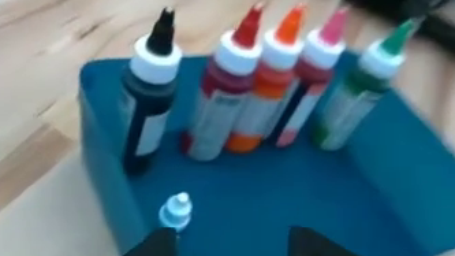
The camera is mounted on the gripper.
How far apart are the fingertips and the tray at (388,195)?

31.3 cm

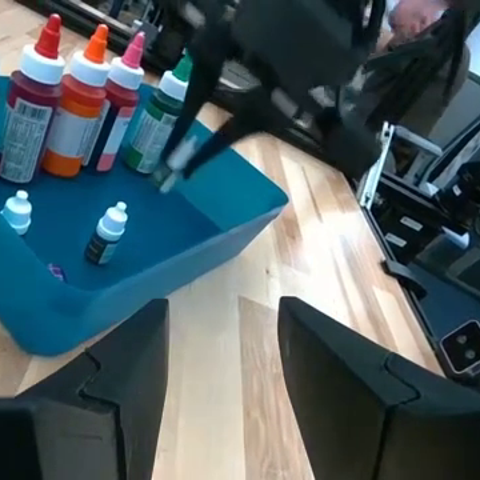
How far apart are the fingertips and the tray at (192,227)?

29.7 cm

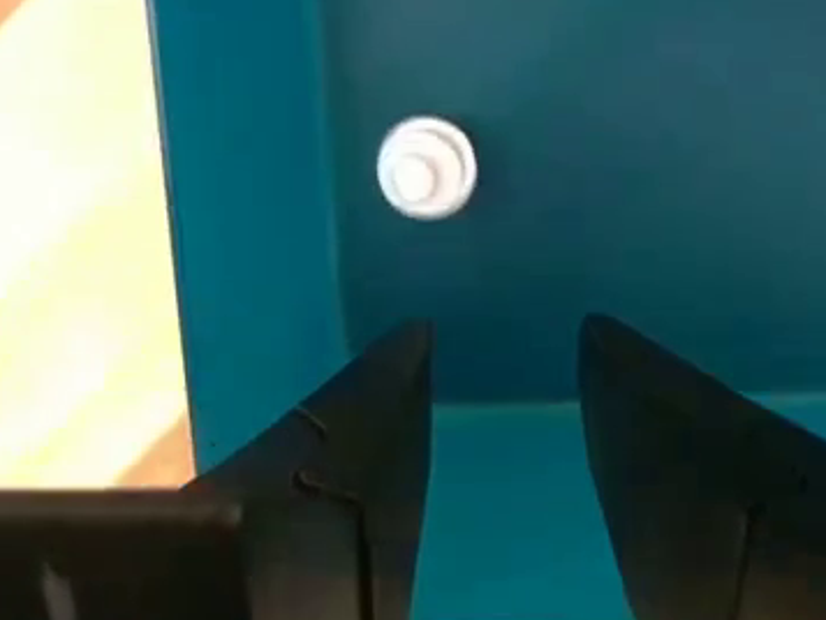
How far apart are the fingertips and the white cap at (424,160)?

3.8 cm

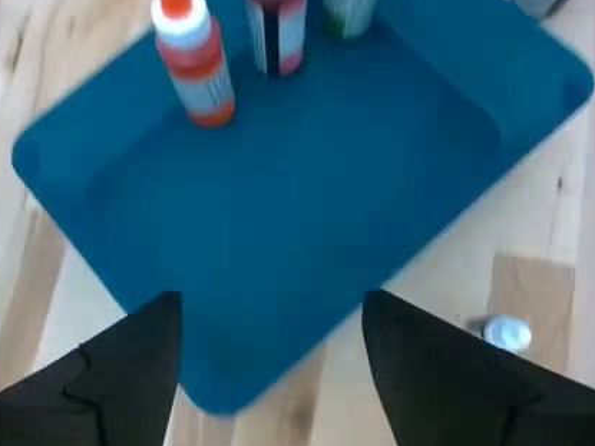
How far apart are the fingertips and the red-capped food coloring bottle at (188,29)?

16.2 cm

